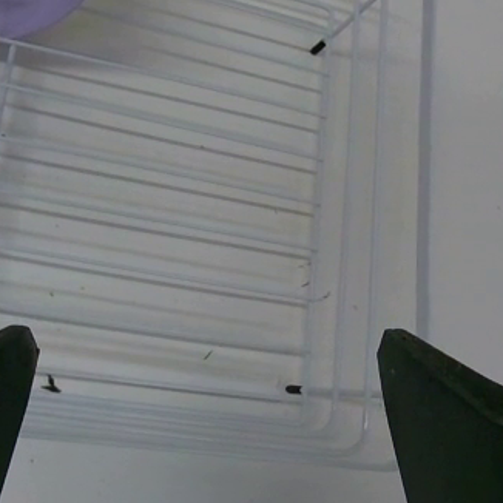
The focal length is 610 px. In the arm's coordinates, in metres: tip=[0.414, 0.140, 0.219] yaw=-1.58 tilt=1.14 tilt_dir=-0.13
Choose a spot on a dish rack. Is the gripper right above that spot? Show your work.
Dish rack: at (144, 182)
Where the gripper would land: (130, 386)
Error right in the picture ≈ 0.003 m
Error up in the picture ≈ 0.121 m
Picture right, in the arm's axes = (cos(yaw), sin(yaw)) = (cos(-1.58), sin(-1.58)) = (-0.009, -1.000)
Picture up, in the arm's axes = (-sin(yaw), cos(yaw)) = (1.000, -0.009)
Move = error right × picture right + error up × picture up = 0.003 × (-0.009, -1.000) + 0.121 × (1.000, -0.009) = (0.121, -0.004) m
Target = tip + move = (0.414, 0.140) + (0.121, -0.004) = (0.535, 0.136) m
Length of the move = √(0.121² + (-0.004)²) = 0.121 m
Lined up (within 0.02 m)? 0.121 ≥ 0.02, so no
